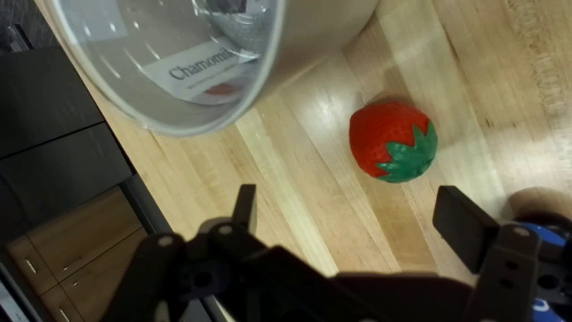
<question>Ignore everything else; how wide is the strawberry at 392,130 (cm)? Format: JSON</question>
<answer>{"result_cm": 4.4}</answer>
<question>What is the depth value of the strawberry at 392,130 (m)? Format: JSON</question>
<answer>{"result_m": 0.166}</answer>
